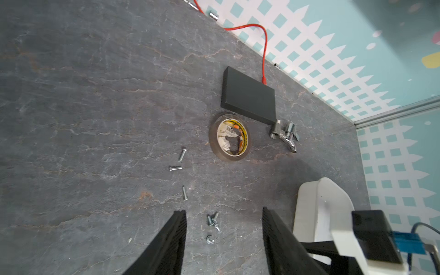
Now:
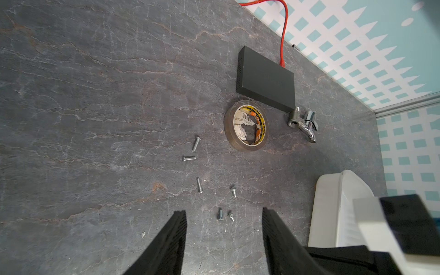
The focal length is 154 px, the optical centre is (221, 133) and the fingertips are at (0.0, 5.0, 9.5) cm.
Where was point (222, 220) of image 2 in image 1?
[206, 226]
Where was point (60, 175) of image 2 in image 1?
[53, 184]
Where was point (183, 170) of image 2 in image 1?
[169, 179]
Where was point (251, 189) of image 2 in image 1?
[234, 197]
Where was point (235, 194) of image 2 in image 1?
[218, 201]
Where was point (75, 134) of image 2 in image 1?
[69, 146]
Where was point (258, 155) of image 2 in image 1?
[241, 165]
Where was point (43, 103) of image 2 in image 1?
[41, 119]
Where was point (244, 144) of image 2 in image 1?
[227, 154]
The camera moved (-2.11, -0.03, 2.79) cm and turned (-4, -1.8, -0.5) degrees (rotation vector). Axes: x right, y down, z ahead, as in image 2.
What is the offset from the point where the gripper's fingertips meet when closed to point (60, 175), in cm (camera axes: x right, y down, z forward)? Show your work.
In image 1: (53, 184)
Lens distortion: small
Without the rotation = (53, 184) rotated by (4, 1.8, 0.5) degrees = (66, 170)
Shift in x = 66 - 60 = 6 px, too small to triangulate
Estimated depth ≈ 18.3 cm
Right of the camera ≈ -19.3 cm
Down from the camera ≈ 4.7 cm
From the fingertips = (right, down, depth) - fingertips = (-19.3, 4.7, 18.3) - (0.0, 5.0, 9.5) = (-19.3, -0.3, 8.8) cm
Between the fingers? no
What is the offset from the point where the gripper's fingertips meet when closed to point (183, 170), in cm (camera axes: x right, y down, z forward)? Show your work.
In image 1: (169, 179)
Lens distortion: small
Without the rotation = (169, 179) rotated by (4, 1.8, 0.5) degrees = (175, 167)
Shift in x = 175 - 183 = -8 px, too small to triangulate
Estimated depth ≈ 24.9 cm
Right of the camera ≈ -6.2 cm
Down from the camera ≈ 5.7 cm
From the fingertips = (right, down, depth) - fingertips = (-6.2, 5.7, 24.9) - (0.0, 5.0, 9.5) = (-6.2, 0.7, 15.4) cm
Between the fingers? no
